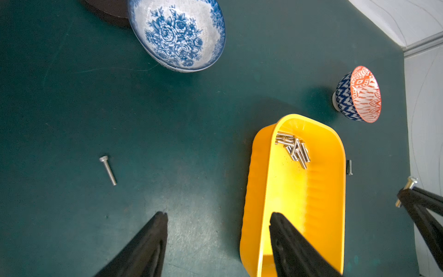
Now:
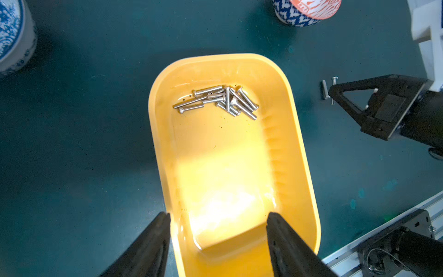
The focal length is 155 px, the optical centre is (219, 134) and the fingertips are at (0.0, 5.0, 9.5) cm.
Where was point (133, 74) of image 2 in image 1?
[242, 101]
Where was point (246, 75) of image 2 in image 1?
[310, 135]
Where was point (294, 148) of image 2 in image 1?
[335, 201]
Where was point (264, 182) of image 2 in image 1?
[297, 219]
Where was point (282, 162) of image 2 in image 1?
[318, 209]
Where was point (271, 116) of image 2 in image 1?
[318, 171]
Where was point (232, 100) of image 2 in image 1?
[296, 149]
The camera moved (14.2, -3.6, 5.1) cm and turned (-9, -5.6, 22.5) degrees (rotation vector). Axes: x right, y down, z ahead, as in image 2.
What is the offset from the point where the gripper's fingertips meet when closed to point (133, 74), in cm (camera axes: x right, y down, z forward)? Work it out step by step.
Match in image 1: (242, 101)
Lens distortion: small
Without the rotation = (242, 101) rotated by (9, 5.6, -22.5) degrees = (239, 64)
Shift in x = 239 - 133 = 106 px
Pixels from centre = 239 - 219 = 20 px
Depth = (focal length * move right - pixels from centre * move ahead) / shift = (155 * 14.2 - 20 * 5.1) / 106 = (2201 - 102) / 106 = 2099 / 106 = 19.8 cm
Right of the camera ≈ -10.9 cm
Down from the camera ≈ -7.2 cm
From the fingertips = (right, down, depth) - fingertips = (-10.9, -7.2, 19.8) - (0.0, 5.0, 9.5) = (-10.9, -12.2, 10.3) cm
Between the fingers? no
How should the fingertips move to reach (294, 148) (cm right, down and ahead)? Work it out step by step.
Match in image 1: (335, 201)
Lens distortion: small
Without the rotation = (335, 201) rotated by (9, 5.6, -22.5) degrees = (370, 125)
Shift in x = 370 - 294 = 76 px
Pixels from centre = 370 - 219 = 151 px
Depth = (focal length * move right - pixels from centre * move ahead) / shift = (155 * 14.2 - 151 * 5.1) / 76 = (2201 - 770.1) / 76 = 1430.9 / 76 = 18.8 cm
Right of the camera = (x - centre x) * depth / focal length = (294 - 219) * 18.8 / 155 = 9.1 cm
Down from the camera = (y - centre y) * depth / focal length = (148 - 134) * 18.8 / 155 = 1.7 cm
From the fingertips = (right, down, depth) - fingertips = (9.1, 1.7, 18.8) - (0.0, 5.0, 9.5) = (9.1, -3.3, 9.3) cm
Between the fingers? no
